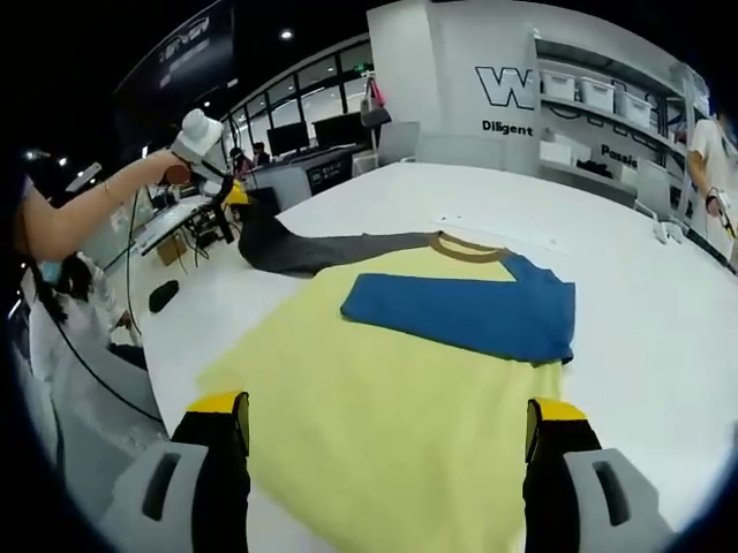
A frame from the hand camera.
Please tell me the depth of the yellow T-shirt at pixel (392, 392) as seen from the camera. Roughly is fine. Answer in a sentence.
From where the picture was taken, the yellow T-shirt at pixel (392, 392) is about 21cm away.
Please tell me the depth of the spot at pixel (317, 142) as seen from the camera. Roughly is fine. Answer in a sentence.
From where the picture was taken, the spot at pixel (317, 142) is about 333cm away.
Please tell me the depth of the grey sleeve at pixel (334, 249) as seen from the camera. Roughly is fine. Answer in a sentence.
From where the picture was taken, the grey sleeve at pixel (334, 249) is about 42cm away.
